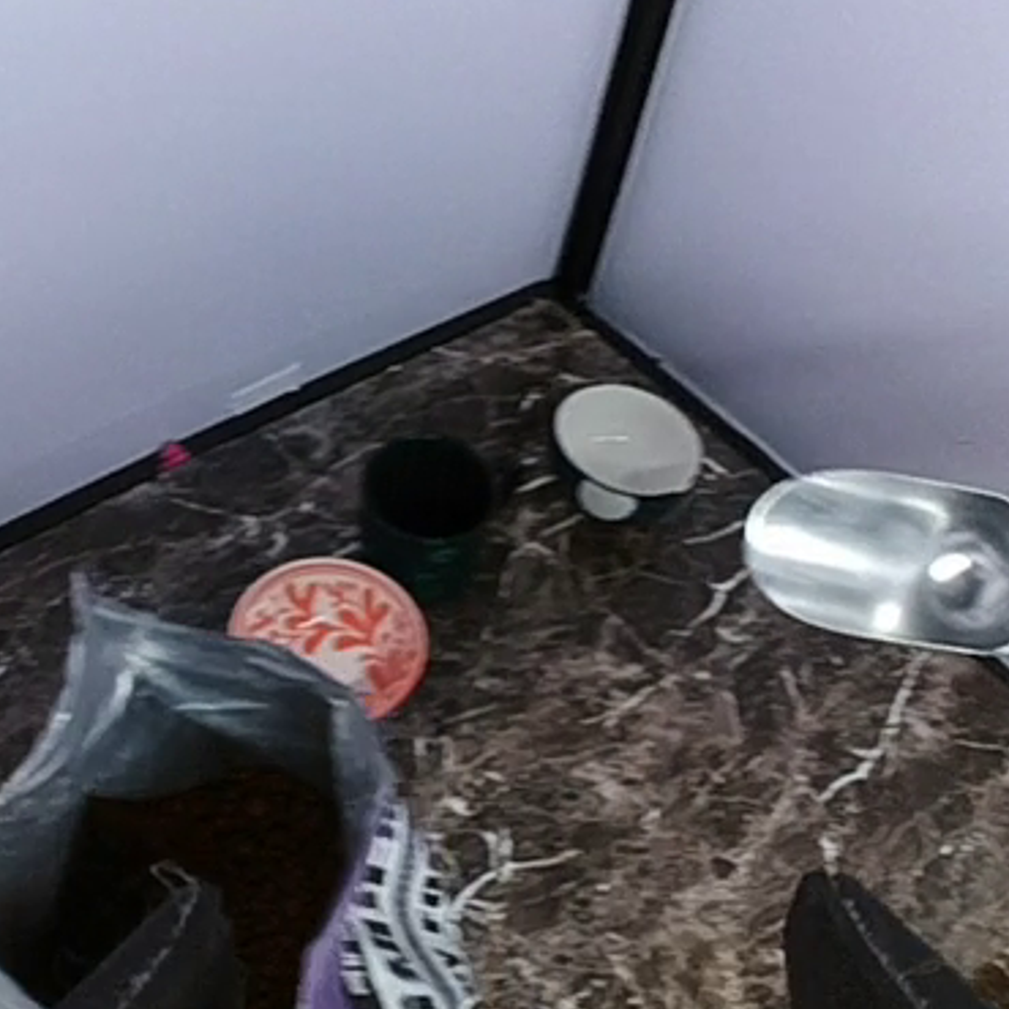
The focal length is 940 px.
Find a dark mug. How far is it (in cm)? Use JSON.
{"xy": [429, 489], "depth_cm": 63.9}
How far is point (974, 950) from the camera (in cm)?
50.0
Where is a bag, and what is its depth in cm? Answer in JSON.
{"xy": [164, 707], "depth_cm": 29.0}
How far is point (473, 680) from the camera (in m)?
0.594
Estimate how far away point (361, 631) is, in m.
0.582
